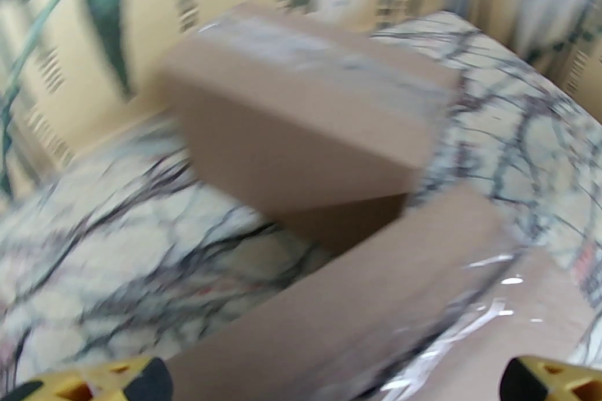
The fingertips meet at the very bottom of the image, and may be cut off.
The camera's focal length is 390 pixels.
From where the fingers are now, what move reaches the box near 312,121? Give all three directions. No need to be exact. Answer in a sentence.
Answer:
The move that takes the tool tip to the box near 312,121, in its own frame, is 0 centimetres left, 1 centimetre up and 20 centimetres forward.
